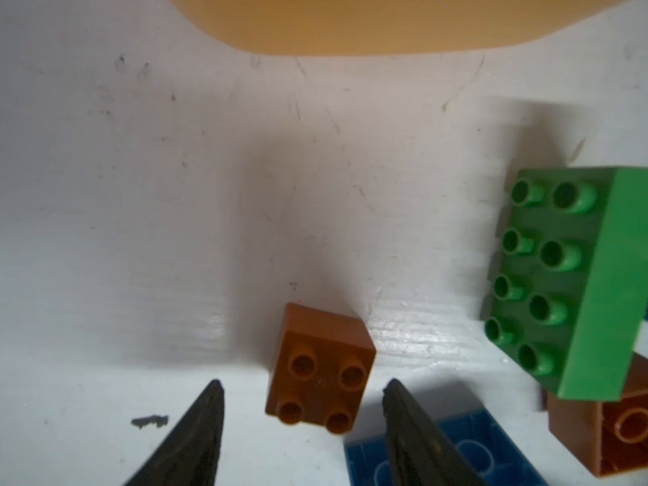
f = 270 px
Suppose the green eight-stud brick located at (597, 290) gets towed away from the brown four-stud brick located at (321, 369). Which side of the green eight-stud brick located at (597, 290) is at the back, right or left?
left
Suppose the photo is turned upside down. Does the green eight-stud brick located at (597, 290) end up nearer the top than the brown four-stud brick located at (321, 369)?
no
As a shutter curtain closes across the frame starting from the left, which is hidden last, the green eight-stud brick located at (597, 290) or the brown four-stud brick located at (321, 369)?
the green eight-stud brick
